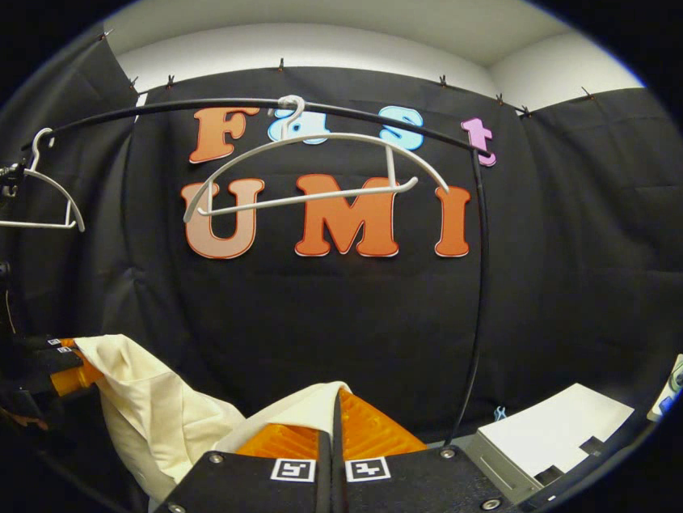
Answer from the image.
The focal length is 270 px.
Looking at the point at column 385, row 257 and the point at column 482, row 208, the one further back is the point at column 385, row 257.
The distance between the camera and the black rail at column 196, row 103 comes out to 28 centimetres.
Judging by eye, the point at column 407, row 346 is 89 centimetres from the camera.
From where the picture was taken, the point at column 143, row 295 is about 74 centimetres away.
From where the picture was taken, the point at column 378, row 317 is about 88 centimetres away.
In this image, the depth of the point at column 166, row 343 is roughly 79 centimetres.
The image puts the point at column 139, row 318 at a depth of 72 centimetres.
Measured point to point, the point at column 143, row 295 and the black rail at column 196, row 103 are 82 centimetres apart.
